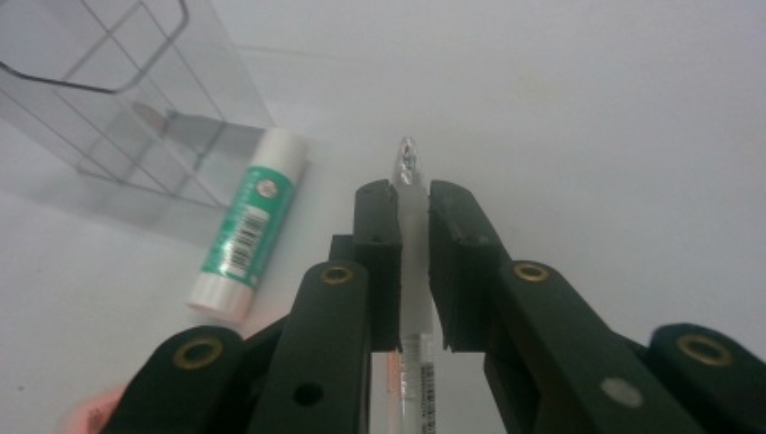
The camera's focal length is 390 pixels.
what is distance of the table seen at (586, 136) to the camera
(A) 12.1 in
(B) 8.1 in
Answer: B
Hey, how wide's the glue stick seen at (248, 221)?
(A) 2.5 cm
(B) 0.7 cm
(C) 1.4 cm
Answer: A
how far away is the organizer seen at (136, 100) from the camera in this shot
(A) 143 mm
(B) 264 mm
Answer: A
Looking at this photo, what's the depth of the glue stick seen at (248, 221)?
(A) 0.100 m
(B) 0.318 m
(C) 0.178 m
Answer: C
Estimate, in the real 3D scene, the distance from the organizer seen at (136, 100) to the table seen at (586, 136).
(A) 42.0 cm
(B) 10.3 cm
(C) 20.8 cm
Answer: C
